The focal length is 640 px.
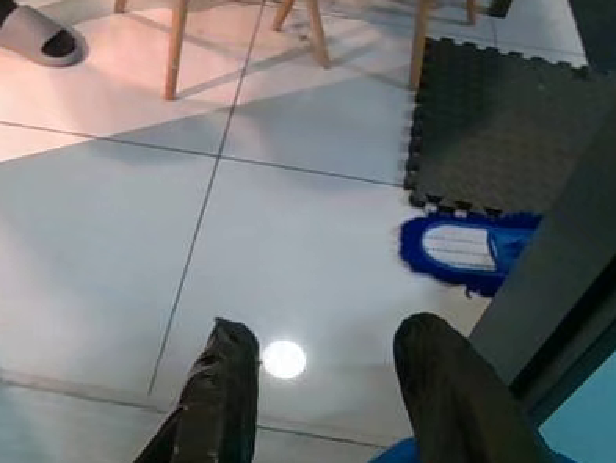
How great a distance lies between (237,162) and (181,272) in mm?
277

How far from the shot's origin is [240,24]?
151.8 centimetres

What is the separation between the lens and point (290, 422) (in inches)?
34.02

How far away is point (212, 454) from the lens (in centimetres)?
6.8

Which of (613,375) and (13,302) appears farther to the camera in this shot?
(13,302)

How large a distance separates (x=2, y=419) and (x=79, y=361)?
12.4 cm

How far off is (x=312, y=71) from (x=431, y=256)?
54.8 cm

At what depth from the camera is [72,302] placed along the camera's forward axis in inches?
37.31

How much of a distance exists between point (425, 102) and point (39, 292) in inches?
33.08

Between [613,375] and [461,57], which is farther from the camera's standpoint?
[461,57]

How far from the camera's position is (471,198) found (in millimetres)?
1189

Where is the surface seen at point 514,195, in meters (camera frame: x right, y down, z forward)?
(0.370, -0.061, 1.213)

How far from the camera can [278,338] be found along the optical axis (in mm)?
951

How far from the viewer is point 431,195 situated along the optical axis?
46.43 inches

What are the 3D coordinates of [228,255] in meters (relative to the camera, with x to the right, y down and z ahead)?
(-0.130, 0.041, 1.047)

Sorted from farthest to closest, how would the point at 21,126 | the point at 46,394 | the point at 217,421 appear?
the point at 21,126 → the point at 46,394 → the point at 217,421

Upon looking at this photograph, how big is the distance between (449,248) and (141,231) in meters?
0.509

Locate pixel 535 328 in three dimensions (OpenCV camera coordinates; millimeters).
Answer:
(239, 105, 701)

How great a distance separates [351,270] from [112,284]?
14.94 inches

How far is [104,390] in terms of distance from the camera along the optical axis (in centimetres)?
86.1

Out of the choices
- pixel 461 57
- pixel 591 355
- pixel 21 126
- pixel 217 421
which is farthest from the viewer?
pixel 461 57

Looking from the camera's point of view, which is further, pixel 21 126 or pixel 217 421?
pixel 21 126

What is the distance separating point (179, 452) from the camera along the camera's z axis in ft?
0.223
